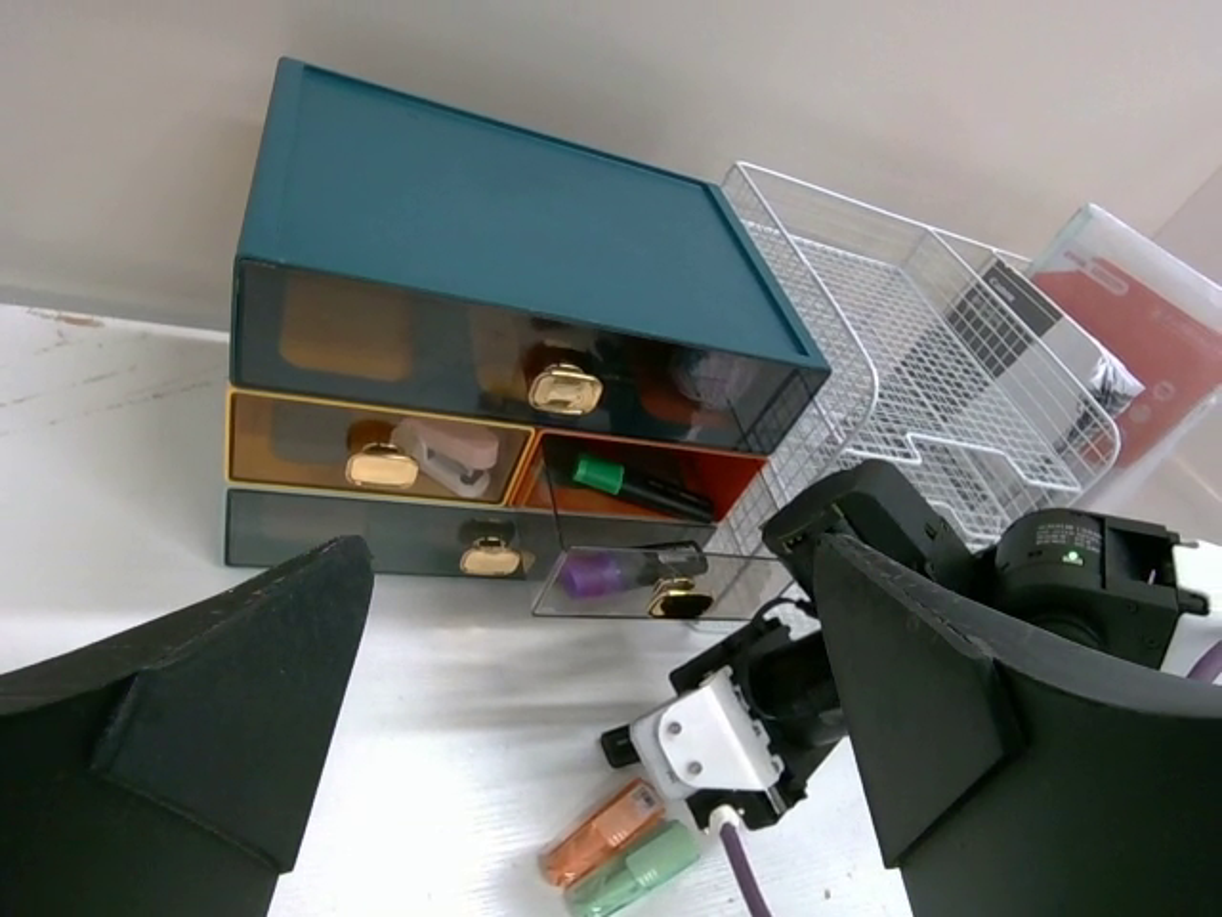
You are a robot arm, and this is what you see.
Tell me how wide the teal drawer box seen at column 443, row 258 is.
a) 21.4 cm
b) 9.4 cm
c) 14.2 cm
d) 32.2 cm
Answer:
d
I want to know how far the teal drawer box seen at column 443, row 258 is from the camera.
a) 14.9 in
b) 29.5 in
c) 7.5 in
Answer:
a
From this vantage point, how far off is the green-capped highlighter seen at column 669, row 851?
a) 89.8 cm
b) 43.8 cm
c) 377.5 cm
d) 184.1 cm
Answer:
b
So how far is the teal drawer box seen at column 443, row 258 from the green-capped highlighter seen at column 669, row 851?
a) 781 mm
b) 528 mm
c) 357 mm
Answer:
c
